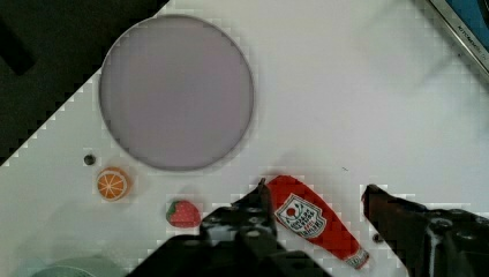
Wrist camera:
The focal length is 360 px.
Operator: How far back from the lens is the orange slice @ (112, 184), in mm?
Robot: 570mm.
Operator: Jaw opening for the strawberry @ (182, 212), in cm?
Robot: 5.4cm.
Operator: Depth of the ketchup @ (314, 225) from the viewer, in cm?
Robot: 56.5cm.
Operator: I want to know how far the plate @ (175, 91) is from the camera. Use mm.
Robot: 538mm.
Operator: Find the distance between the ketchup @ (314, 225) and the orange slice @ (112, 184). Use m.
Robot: 0.327m.
